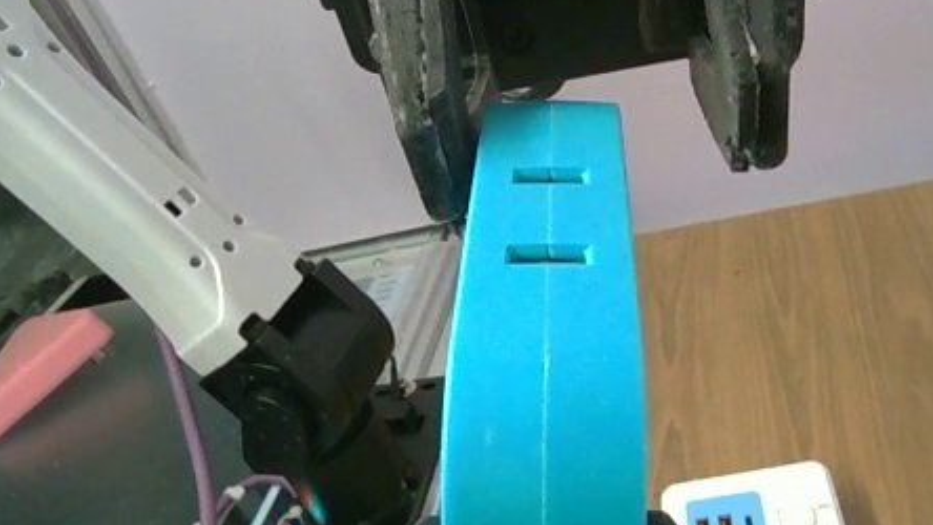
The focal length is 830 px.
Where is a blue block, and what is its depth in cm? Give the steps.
Pixel: (547, 400)
Edges: (444, 415), (646, 415)
Size in pixels = 646 - 444 = 202 px
Real size ≈ 1.6 cm
Depth = focal length × real size / size in pixels = 830 × 1.6 / 202 = 6.6 cm
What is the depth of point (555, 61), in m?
0.166
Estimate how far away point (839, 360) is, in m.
0.469
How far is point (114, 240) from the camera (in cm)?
36.2
